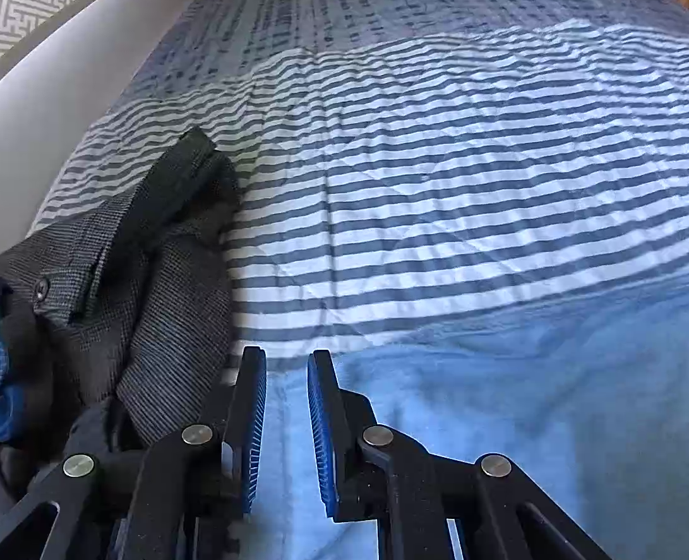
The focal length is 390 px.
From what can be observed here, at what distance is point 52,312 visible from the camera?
0.247 meters

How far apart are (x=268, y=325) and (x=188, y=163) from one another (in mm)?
167

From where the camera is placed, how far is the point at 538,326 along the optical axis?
26.1 cm

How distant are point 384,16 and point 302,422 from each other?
69.6cm

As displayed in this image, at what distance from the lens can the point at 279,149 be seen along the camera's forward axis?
0.427 meters

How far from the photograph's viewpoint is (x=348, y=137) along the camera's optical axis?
0.413m

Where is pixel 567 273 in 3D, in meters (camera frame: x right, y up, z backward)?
(0.178, 0.002, -0.275)

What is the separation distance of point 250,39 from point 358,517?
0.842 meters

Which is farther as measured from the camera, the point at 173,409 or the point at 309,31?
the point at 309,31

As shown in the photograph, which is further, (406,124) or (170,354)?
(406,124)

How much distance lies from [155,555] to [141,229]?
28.8cm

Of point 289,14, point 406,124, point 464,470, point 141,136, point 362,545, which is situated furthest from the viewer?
point 289,14

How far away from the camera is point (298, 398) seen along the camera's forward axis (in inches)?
10.69

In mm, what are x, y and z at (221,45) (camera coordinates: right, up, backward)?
(-251, 506, -706)

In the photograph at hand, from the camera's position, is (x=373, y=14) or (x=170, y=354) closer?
(x=170, y=354)

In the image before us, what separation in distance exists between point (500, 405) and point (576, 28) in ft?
2.034

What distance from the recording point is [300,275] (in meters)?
0.329

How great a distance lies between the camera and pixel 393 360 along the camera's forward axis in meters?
0.273

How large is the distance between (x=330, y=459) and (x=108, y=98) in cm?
75.1

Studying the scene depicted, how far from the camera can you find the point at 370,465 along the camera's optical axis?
0.076 metres

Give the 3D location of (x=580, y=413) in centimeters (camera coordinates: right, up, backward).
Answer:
(16.3, -9.1, -22.0)

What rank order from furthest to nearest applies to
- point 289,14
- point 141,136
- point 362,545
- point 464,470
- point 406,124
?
point 289,14, point 141,136, point 406,124, point 362,545, point 464,470

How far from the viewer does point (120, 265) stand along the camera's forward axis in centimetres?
27.0
